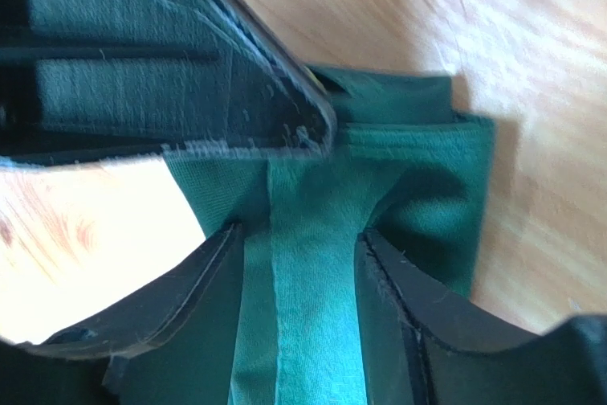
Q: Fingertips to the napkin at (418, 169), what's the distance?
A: Approximately 4 cm.
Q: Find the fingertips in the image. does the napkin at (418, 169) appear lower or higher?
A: Higher.
